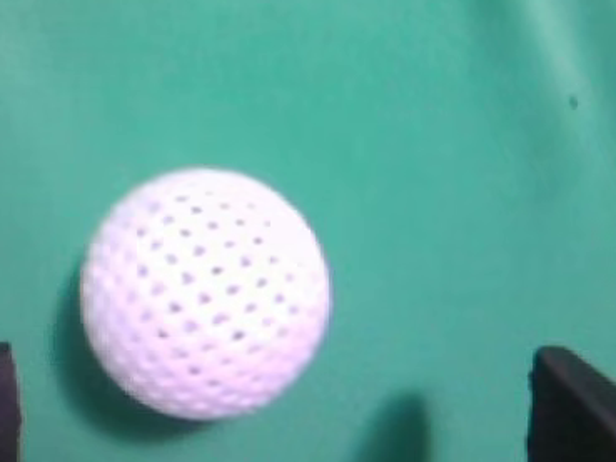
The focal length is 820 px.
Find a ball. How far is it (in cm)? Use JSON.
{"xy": [206, 274], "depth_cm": 13.0}
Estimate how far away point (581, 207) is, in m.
0.155
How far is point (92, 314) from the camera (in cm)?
13.7
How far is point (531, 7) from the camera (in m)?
0.148
